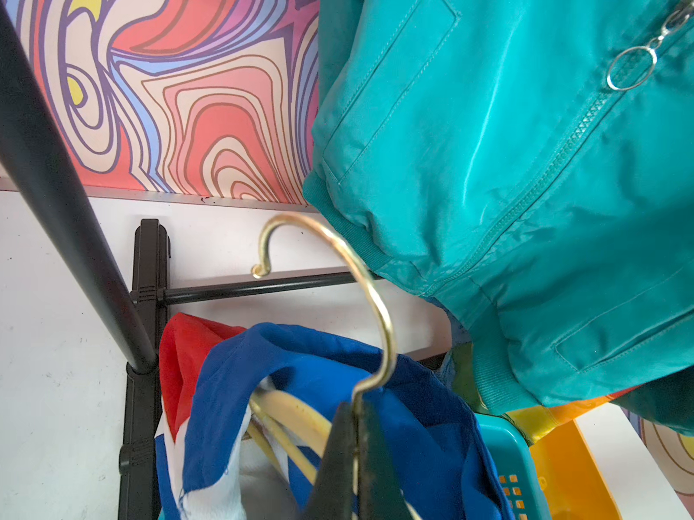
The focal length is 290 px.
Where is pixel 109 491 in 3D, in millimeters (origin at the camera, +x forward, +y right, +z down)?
(279, -222, 203)

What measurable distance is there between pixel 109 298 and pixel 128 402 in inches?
6.18

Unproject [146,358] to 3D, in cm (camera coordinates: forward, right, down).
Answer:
(28.8, -19.6, 9.0)

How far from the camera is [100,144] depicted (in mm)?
424

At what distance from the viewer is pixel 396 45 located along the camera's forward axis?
0.154 metres

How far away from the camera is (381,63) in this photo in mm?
159

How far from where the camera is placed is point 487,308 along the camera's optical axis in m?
0.279

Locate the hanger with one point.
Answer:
(388, 332)

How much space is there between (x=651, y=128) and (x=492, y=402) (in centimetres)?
21.6

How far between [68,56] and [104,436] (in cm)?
40.2

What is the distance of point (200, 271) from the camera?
0.432 meters

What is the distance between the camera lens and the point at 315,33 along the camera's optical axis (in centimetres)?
38.9

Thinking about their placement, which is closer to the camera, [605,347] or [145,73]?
[605,347]

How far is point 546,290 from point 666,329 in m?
0.073

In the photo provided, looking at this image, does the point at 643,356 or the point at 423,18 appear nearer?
the point at 423,18

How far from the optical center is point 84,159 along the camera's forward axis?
43.2cm

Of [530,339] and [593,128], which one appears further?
[530,339]

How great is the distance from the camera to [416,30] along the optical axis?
0.151 metres
